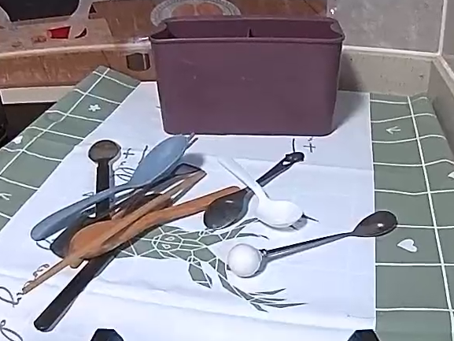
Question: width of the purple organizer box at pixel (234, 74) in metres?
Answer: 0.179 m

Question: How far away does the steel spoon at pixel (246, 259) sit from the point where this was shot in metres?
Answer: 0.322 m

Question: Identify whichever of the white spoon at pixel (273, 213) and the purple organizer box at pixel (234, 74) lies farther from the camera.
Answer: the purple organizer box

